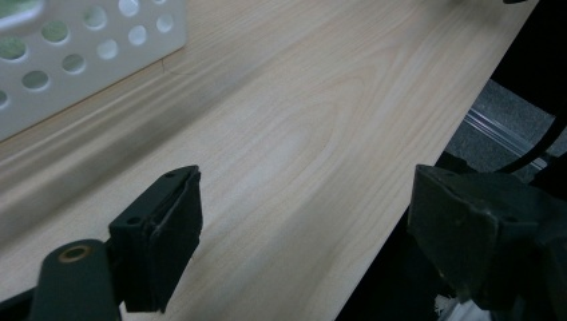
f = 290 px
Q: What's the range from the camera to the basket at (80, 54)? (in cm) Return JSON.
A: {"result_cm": 11.8}
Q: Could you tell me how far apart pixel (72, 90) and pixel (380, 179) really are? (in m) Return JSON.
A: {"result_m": 0.148}
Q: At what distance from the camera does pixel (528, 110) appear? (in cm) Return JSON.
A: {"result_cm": 129.5}
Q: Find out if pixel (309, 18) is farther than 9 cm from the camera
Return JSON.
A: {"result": true}
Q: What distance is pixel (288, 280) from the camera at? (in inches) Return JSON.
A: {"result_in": 4.5}
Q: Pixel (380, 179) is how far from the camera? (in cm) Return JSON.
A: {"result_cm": 14.5}
